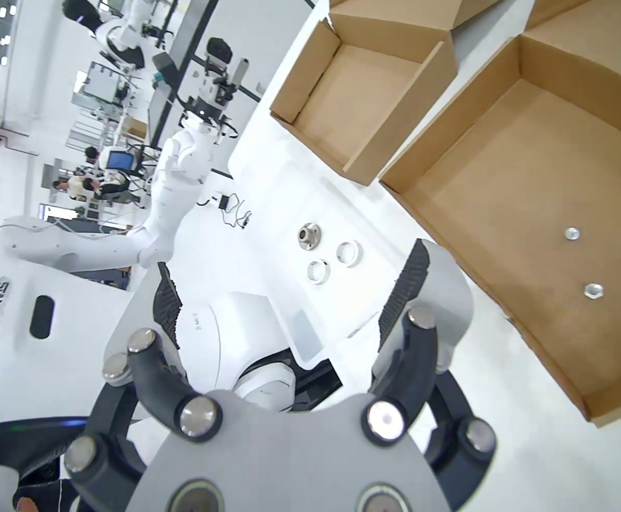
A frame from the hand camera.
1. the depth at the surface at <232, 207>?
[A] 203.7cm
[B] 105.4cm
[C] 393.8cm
A
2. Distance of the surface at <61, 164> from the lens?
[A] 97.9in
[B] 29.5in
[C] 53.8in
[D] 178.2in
D
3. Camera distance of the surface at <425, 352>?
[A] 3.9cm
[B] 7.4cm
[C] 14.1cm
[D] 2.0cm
B
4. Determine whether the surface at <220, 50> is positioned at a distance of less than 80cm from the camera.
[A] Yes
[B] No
A
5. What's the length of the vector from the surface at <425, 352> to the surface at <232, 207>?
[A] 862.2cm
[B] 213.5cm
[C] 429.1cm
B
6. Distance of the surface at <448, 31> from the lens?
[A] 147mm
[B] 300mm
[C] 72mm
B
